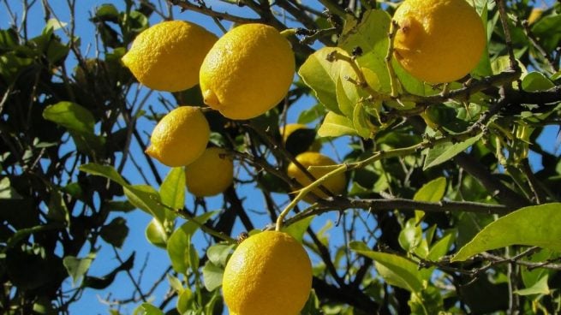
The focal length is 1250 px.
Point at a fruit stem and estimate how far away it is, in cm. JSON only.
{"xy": [389, 60], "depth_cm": 89.8}
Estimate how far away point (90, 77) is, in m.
1.748
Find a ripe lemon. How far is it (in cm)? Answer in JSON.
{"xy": [247, 71], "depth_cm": 94.0}
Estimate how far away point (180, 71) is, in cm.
103.1
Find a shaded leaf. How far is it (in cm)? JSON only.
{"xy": [393, 268], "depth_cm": 127.5}
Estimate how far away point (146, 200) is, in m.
1.340
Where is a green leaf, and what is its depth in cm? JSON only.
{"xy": [370, 44], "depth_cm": 98.6}
